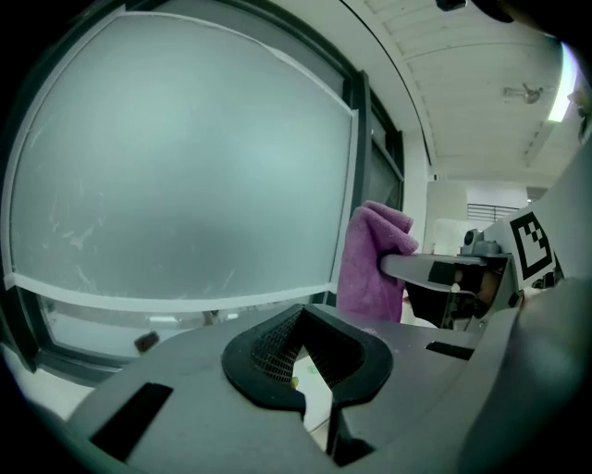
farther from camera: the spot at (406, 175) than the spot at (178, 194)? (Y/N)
Y
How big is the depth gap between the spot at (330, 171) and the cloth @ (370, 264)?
22.7 inches
